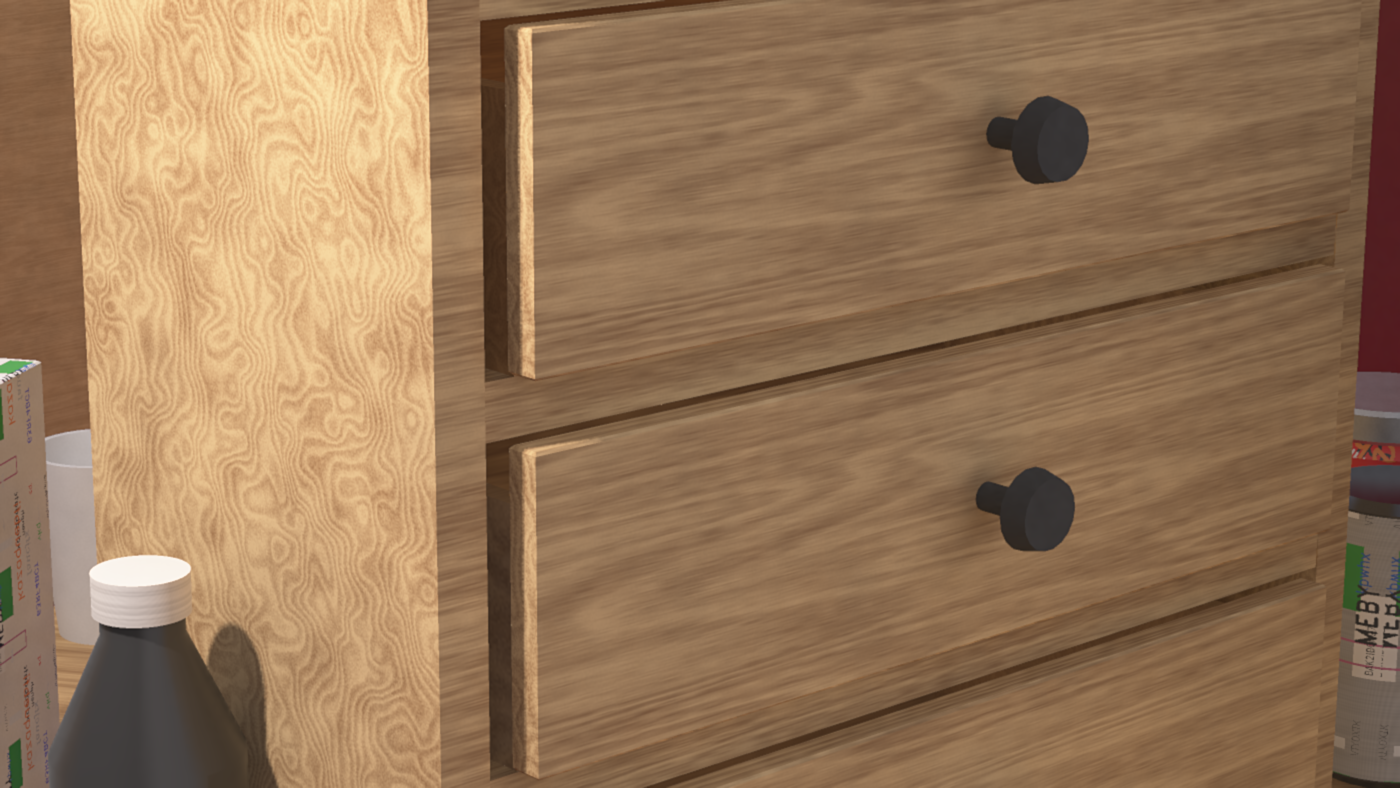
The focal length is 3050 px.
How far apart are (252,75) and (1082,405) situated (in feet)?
1.000

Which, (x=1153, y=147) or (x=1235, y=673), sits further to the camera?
(x=1235, y=673)

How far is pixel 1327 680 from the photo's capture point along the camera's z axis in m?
1.167

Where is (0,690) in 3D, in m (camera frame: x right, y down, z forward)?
(-0.247, 0.105, 1.079)

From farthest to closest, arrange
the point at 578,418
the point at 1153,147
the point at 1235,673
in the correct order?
the point at 1235,673
the point at 1153,147
the point at 578,418

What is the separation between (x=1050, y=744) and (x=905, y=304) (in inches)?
6.86

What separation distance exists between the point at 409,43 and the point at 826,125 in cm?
14.5

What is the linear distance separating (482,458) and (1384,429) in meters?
0.555

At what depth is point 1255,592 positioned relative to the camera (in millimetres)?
1172

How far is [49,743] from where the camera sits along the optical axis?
1120 mm

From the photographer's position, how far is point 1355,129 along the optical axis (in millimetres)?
1110

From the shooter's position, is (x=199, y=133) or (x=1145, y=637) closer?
(x=199, y=133)

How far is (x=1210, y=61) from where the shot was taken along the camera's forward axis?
3.375 feet

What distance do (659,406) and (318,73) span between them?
0.317m

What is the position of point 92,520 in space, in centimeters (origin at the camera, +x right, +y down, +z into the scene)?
(-27.7, 5.8, 139.1)

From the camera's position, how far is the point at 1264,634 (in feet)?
3.654

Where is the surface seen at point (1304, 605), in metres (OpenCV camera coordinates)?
(0.223, 0.078, 1.127)

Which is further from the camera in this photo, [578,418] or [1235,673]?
[1235,673]

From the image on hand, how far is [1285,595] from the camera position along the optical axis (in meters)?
1.121

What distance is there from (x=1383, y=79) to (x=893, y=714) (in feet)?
2.421

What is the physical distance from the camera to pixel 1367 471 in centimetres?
126.6

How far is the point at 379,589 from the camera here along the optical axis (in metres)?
0.885

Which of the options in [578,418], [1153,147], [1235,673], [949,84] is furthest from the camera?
[1235,673]
